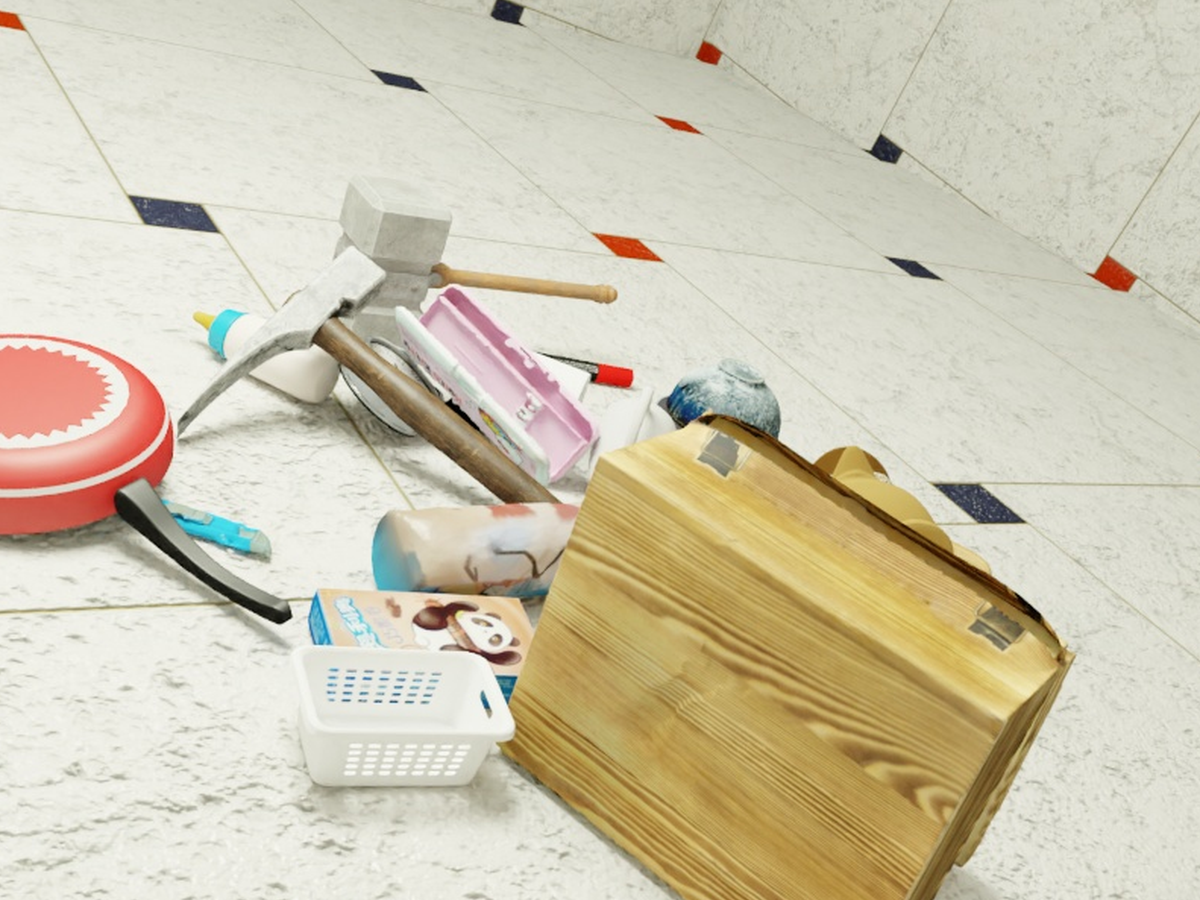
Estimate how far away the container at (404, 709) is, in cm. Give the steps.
Edges: (299, 721), (513, 718)
Physical size across the line of sight ~ 13.1 cm
Size in the image = sqrt((513 - 299)**2 + (721 - 718)**2) = 214 px
Focal length ~ 1390 px
Distance from the camera = focal length * physical size / size in the image = 1390 * 13.1 / 214 = 85.1 cm
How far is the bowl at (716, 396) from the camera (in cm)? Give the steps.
Edges: (661, 401), (780, 413)
Physical size across the line of sight ~ 11.6 cm
Size in the image = sqrt((780 - 661)**2 + (413 - 401)**2) = 120 px
Distance from the camera = focal length * physical size / size in the image = 1390 * 11.6 / 120 = 134.4 cm
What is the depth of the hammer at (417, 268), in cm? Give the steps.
Edges: (355, 178), (611, 303)
Physical size across the line of sight ~ 29.0 cm
Size in the image = sqrt((611 - 355)**2 + (303 - 178)**2) = 285 px
Distance from the camera = focal length * physical size / size in the image = 1390 * 29.0 / 285 = 141.4 cm
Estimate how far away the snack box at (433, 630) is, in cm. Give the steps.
Edges: (316, 593), (526, 653)
Physical size across the line of sight ~ 14.8 cm
Size in the image = sqrt((526 - 316)**2 + (653 - 593)**2) = 218 px
Distance from the camera = focal length * physical size / size in the image = 1390 * 14.8 / 218 = 94.4 cm
